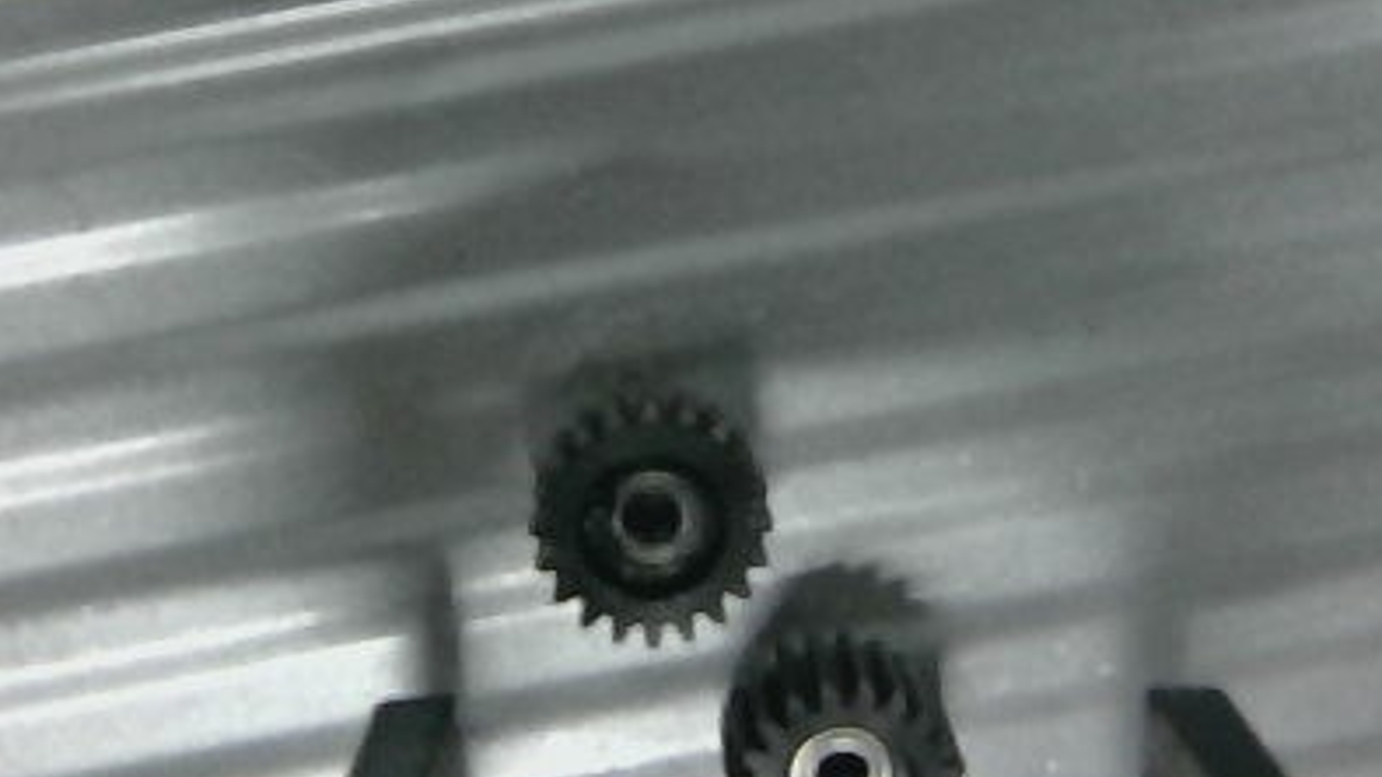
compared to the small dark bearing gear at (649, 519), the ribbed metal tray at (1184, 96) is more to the right in this shot.
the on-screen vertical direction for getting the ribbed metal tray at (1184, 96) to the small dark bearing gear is down
